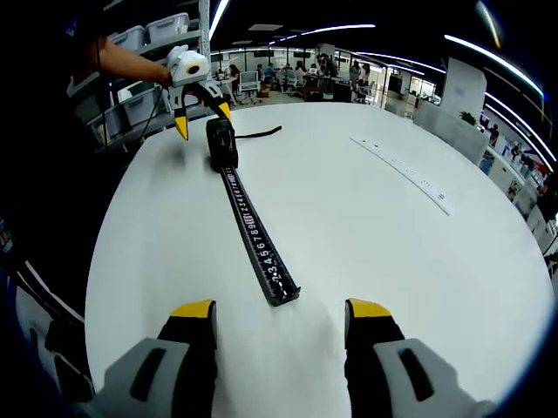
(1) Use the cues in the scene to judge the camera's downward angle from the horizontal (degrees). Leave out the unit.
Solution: 44
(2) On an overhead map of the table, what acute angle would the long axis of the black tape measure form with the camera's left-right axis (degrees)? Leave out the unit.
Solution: 69
